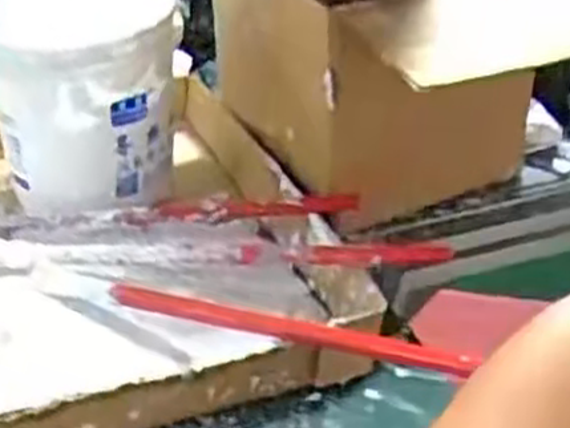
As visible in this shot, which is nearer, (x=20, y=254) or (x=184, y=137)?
(x=20, y=254)

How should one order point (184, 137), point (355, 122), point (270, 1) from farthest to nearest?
point (184, 137) > point (355, 122) > point (270, 1)

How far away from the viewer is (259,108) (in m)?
0.619

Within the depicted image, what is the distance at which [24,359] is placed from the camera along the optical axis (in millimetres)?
483

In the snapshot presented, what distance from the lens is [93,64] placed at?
533mm

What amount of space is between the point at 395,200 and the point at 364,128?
9.7cm

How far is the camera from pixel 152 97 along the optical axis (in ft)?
1.874

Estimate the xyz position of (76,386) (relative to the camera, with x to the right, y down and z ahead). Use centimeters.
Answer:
(-10.5, 8.7, 48.2)

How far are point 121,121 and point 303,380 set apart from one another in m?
0.196

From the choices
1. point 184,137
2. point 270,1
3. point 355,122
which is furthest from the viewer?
point 184,137

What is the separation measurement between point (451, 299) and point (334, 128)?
14.1 cm

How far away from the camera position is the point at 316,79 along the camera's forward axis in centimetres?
55.8

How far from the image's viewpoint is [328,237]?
1.724ft

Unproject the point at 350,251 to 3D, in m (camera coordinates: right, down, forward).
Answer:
(0.033, 0.019, 0.495)

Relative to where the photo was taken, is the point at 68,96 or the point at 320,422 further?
the point at 68,96

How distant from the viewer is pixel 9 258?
1.796ft

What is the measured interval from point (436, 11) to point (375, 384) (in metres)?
0.193

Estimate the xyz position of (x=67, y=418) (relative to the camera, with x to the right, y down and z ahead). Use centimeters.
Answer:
(-9.6, 9.0, 41.8)

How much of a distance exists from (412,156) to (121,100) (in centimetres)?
20.6

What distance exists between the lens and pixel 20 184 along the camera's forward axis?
598 mm

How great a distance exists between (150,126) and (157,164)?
2.7 cm

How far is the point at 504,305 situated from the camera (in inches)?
26.18
